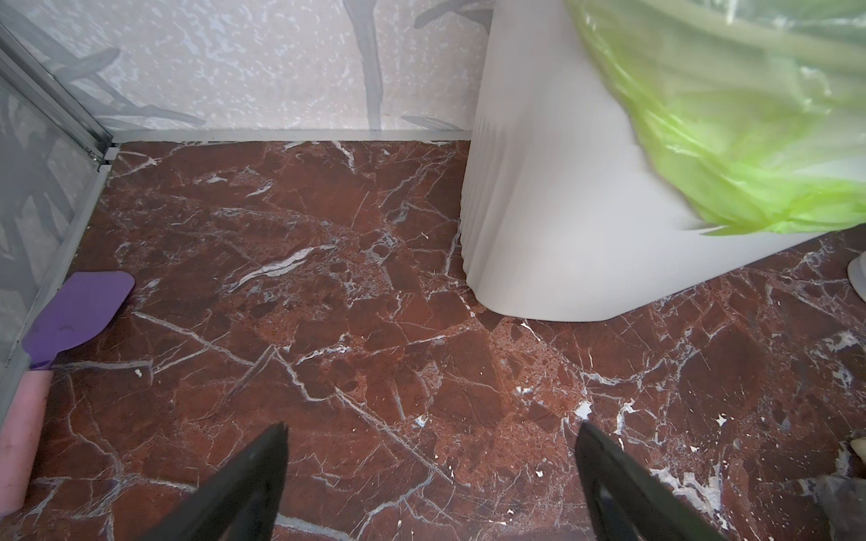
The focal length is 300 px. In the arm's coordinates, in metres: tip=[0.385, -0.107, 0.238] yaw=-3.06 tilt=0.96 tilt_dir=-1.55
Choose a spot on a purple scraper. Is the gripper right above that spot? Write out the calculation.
Purple scraper: pixel (79, 312)
Where the gripper would land: (407, 444)
Gap right in the picture ~ -0.326 m
Gap up in the picture ~ 0.110 m
Picture right, in the arm's axes = (cos(yaw), sin(yaw)) = (cos(-3.06), sin(-3.06)) = (-0.997, -0.082)
Picture up, in the arm's axes = (-sin(yaw), cos(yaw)) = (0.082, -0.997)
Move = gap right * picture right + gap up * picture up = -0.326 * (-0.997, -0.082) + 0.110 * (0.082, -0.997) = (0.334, -0.083) m
Target = tip + move = (0.385, -0.107) + (0.334, -0.083) = (0.719, -0.190) m
Length of the move = sqrt(0.334**2 + (-0.083)**2) = 0.344 m
Lined up (within 0.02 m)? 0.344 >= 0.02, so no
